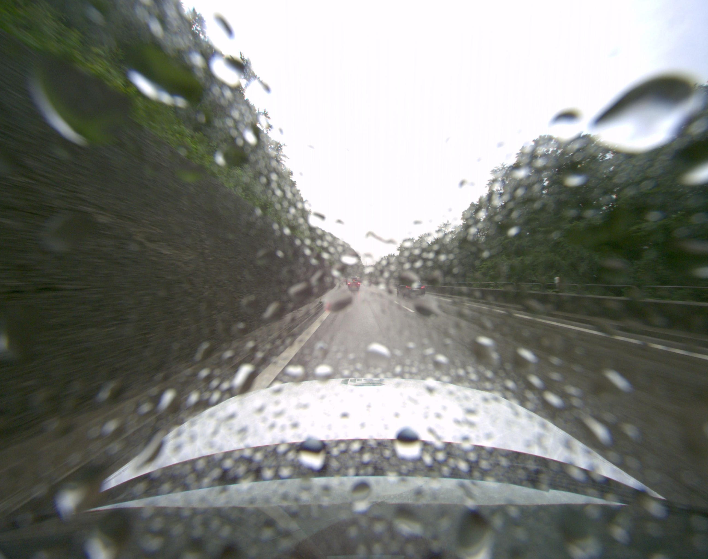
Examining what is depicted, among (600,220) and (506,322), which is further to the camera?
(600,220)

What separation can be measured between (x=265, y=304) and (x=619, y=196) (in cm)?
2528

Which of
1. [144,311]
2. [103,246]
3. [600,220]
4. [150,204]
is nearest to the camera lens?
[103,246]

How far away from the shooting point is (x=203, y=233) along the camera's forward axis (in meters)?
6.07

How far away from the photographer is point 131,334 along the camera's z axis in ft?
11.9

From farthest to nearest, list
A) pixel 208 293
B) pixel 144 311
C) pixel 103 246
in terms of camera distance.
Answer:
pixel 208 293 > pixel 144 311 > pixel 103 246

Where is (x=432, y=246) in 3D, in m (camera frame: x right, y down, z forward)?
(18.74, -7.80, 67.60)

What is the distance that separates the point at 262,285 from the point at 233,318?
2677 mm

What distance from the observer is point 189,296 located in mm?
5011

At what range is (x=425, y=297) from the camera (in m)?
20.4

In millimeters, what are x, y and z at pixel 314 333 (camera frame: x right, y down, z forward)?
(-1237, 1550, 7437)

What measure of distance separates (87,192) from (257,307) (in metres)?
4.71

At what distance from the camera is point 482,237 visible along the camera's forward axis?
4608 centimetres

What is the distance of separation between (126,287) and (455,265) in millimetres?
54180

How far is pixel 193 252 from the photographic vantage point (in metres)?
5.45

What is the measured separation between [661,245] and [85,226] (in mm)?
24271

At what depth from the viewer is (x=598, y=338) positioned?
6558 mm

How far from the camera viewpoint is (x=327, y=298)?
65.3 ft

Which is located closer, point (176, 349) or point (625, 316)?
point (176, 349)

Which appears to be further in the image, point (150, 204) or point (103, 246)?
point (150, 204)

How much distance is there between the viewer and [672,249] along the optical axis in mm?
15693

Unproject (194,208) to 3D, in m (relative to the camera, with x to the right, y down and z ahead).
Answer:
(-3.77, -1.57, 6.06)

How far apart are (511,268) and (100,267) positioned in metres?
25.4
